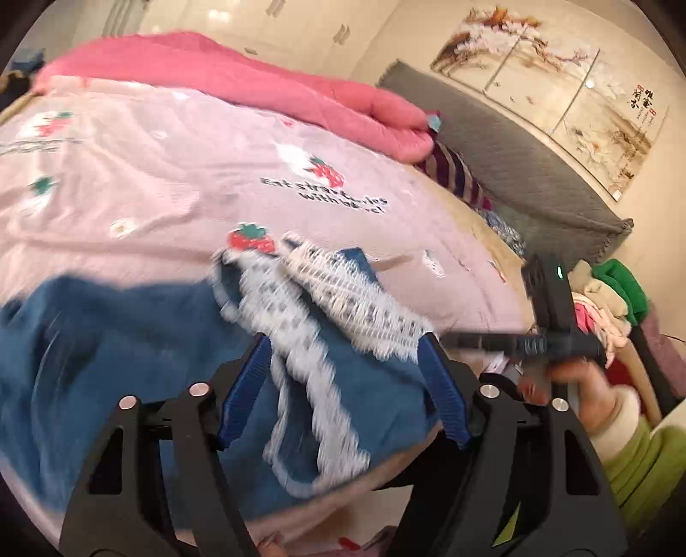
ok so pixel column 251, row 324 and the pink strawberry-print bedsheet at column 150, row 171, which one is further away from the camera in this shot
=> The pink strawberry-print bedsheet at column 150, row 171.
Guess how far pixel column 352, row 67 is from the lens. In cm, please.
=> 233.8 cm.
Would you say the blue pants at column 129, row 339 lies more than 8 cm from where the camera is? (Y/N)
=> Y.
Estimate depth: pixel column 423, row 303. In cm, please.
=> 35.4 cm.
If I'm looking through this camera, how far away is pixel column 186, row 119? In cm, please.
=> 39.8 cm.
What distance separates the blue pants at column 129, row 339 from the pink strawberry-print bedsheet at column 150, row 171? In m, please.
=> 0.247 m.
